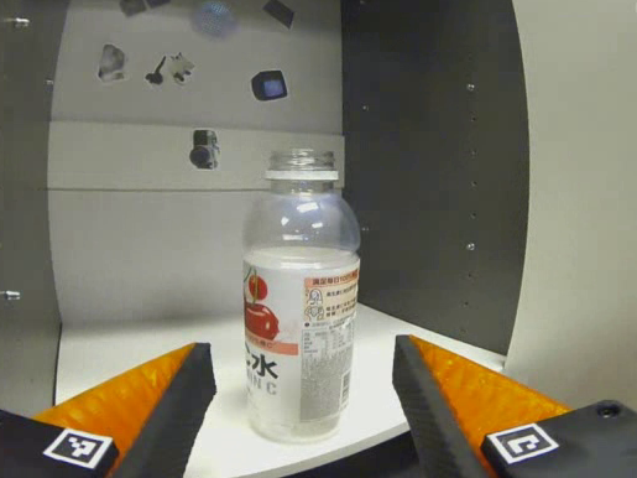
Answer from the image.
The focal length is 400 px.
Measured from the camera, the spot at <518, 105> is 29.4 centimeters away.
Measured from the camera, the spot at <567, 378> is 27.3 centimeters away.
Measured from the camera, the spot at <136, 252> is 41.3 centimeters away.
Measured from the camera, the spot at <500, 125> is 31.7 centimeters away.
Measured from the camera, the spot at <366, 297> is 52.6 centimeters away.
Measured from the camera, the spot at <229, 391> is 30.2 centimeters away.
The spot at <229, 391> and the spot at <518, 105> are 36.6 centimeters apart.
